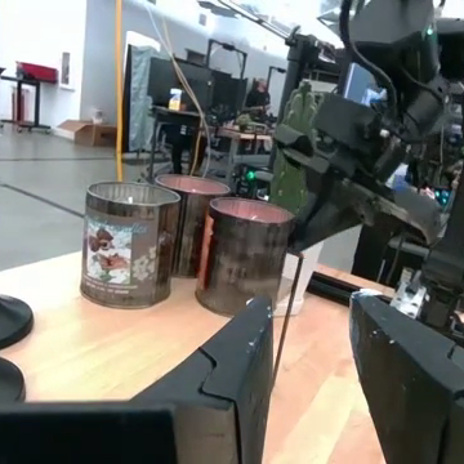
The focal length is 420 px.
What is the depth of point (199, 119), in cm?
440.7
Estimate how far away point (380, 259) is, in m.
1.106
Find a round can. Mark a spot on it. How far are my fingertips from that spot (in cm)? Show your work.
Where the fingertips would meet: at (308, 309), depth ≈ 11.0 cm
Round can: at (130, 221), depth ≈ 31.7 cm
Forward = object depth - fingertip depth = 31.7 - 11.0 = 20.7 cm
Right of the fingertips ≈ -11.6 cm
Down from the fingertips ≈ -3.1 cm
Straight-line distance = √(forward² + right² + down²) = √(20.7² + (-11.6)² + (-3.1)²) = 23.9 cm
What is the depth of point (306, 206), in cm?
38.5
